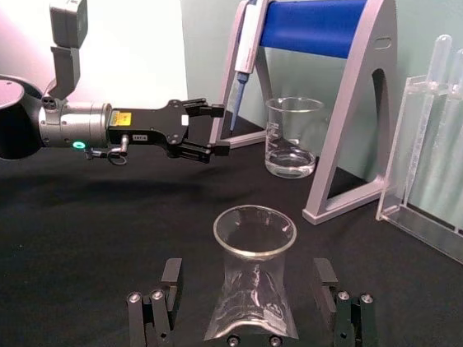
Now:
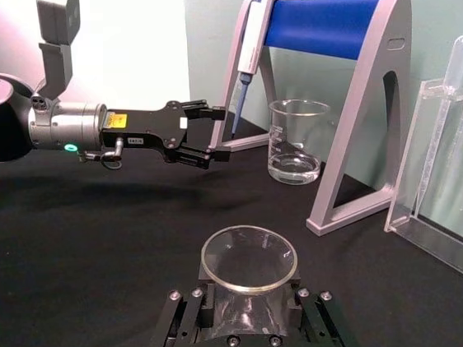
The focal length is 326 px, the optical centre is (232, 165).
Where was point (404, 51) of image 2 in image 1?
[390, 50]
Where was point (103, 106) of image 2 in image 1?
[108, 105]
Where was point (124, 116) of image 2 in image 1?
[129, 114]
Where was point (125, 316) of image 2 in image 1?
hidden
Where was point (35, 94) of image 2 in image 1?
[46, 94]
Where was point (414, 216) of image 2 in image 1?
[404, 205]
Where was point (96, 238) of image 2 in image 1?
[104, 231]
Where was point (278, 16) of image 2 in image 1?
[273, 17]
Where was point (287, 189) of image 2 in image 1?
[283, 183]
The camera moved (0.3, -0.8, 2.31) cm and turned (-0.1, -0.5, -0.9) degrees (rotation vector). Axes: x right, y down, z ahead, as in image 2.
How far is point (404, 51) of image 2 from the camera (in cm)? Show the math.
Same point in image 1: (390, 50)
Lens distortion: small
Corrected for the turn = (390, 50) rotated by (0.1, 0.5, 0.9) degrees = (395, 51)
Shift in x = 395 - 404 = -9 px, too small to triangulate
Depth by eye ~ 34.9 cm
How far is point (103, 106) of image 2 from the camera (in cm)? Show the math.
Same point in image 1: (108, 105)
Lens distortion: small
Corrected for the turn = (108, 105) rotated by (0.1, 0.5, 0.9) degrees = (112, 103)
Shift in x = 112 - 103 = 9 px, too small to triangulate
Depth by eye ~ 38.1 cm
